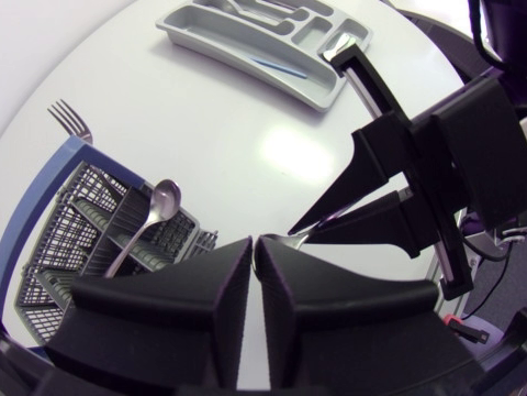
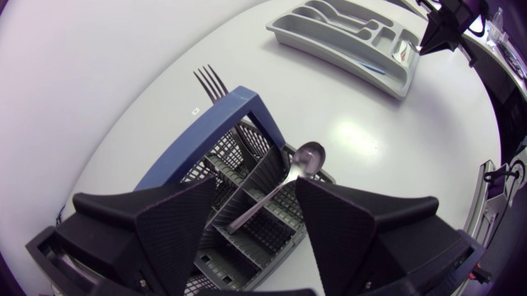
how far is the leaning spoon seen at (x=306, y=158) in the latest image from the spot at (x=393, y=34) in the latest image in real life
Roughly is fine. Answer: Close to 46 cm.
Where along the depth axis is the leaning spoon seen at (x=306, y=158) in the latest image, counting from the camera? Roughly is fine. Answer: Close to 16 cm.
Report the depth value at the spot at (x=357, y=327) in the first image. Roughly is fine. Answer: Looks like 4 cm.
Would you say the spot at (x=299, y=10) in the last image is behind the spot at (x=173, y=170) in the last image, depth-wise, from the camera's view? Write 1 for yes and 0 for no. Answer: 1
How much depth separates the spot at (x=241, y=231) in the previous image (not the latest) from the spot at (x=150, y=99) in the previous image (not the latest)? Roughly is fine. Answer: Approximately 5 cm.
